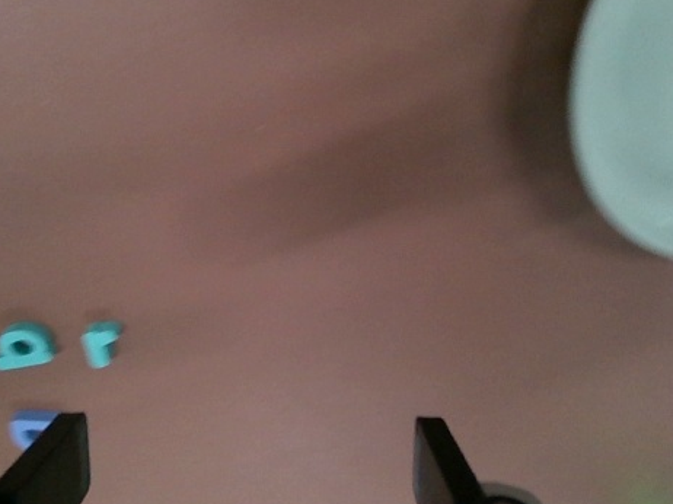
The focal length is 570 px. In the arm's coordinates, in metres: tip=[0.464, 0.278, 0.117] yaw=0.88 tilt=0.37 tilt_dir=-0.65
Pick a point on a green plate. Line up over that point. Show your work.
Green plate: pixel (663, 77)
Where the gripper would land: (263, 228)
Offset right in the image ≈ 0.172 m
Offset up in the image ≈ 0.071 m
Image right, in the arm's axes = (cos(yaw), sin(yaw)) = (cos(0.88), sin(0.88)) = (0.637, 0.771)
Image up, in the arm's axes = (-sin(yaw), cos(yaw)) = (-0.771, 0.637)
Move = offset right * image right + offset up * image up = 0.172 * (0.637, 0.771) + 0.071 * (-0.771, 0.637) = (0.055, 0.178) m
Target = tip + move = (0.464, 0.278) + (0.055, 0.178) = (0.519, 0.456) m
Distance to move = sqrt(0.055^2 + 0.178^2) = 0.186 m
Lined up to begin with (within 0.02 m)? 0.186 >= 0.02, so no
